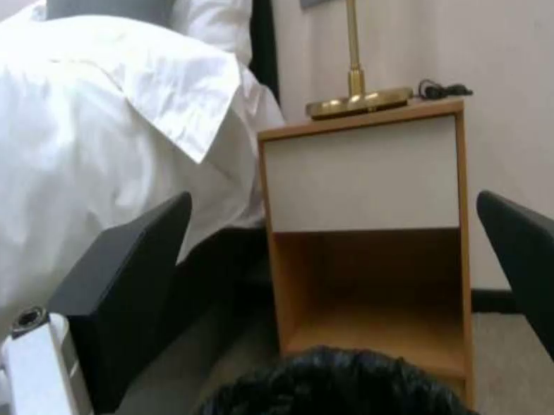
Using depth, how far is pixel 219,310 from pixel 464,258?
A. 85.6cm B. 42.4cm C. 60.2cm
C. 60.2cm

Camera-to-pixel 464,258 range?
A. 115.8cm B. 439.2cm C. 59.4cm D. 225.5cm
C. 59.4cm

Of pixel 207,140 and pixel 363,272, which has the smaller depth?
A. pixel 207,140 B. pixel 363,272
A. pixel 207,140

